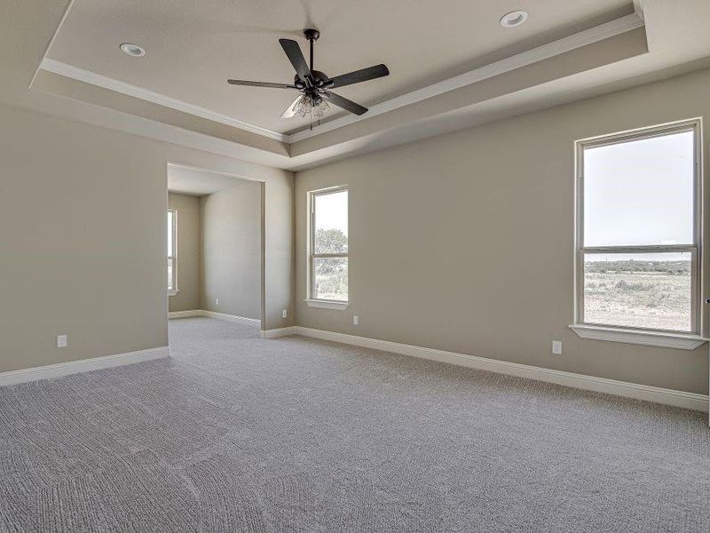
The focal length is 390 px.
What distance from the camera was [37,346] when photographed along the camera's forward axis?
3.82m

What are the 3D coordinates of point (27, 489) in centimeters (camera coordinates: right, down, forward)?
(-169, 115, 198)

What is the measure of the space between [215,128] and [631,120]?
424 centimetres

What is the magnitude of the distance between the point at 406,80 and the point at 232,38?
1.68m

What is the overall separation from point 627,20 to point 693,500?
3.07 meters

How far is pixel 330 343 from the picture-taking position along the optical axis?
566 cm

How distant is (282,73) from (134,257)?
8.89 ft

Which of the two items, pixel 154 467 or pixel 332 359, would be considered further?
pixel 332 359

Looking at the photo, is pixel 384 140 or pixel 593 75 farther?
pixel 384 140

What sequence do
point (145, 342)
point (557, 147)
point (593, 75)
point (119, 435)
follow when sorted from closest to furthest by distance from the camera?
point (119, 435) < point (593, 75) < point (557, 147) < point (145, 342)

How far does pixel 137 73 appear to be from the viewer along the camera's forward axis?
140 inches

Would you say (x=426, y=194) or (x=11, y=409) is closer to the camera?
(x=11, y=409)

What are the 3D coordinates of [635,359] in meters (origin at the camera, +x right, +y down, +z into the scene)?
(2.39, 0.79, 3.44)

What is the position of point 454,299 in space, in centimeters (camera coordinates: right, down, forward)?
(114, 38, 456)

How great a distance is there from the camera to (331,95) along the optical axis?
3.09 m

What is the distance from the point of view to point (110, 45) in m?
3.11

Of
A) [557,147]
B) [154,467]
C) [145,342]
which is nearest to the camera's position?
[154,467]

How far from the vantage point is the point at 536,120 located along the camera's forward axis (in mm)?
3951

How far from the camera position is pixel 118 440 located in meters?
2.54

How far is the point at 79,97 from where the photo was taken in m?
3.56

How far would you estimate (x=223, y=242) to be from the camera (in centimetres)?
816

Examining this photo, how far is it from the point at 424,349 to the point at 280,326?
2.47m

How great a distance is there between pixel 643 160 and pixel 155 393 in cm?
473
